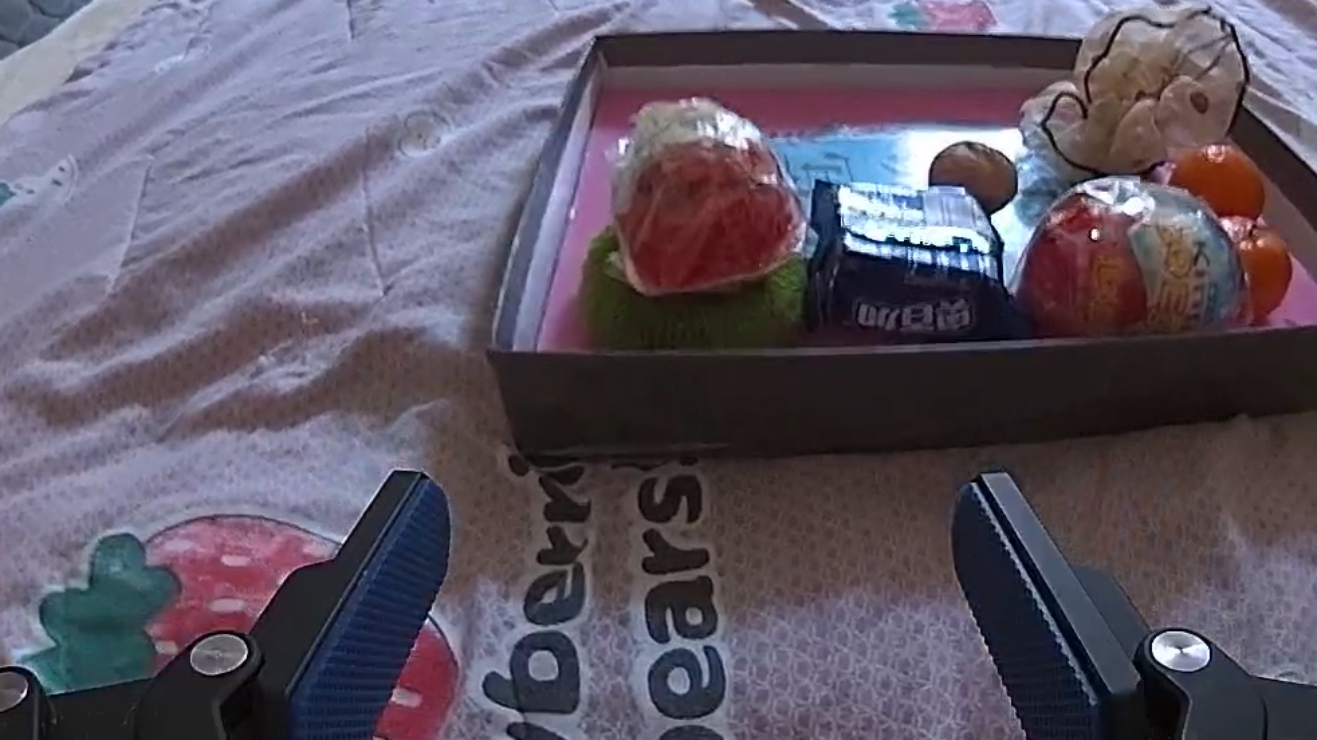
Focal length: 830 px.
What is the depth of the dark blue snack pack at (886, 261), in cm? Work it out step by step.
Physical size ≈ 5.7 cm
Edges: (808, 260), (1003, 263)
Size in the image = √((1003 - 808)² + (263 - 260)²) = 195 px
Depth = focal length × physical size / size in the image = 830 × 5.7 / 195 = 24.3 cm
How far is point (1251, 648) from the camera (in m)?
0.152
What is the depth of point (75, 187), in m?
0.318
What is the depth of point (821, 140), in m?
0.352
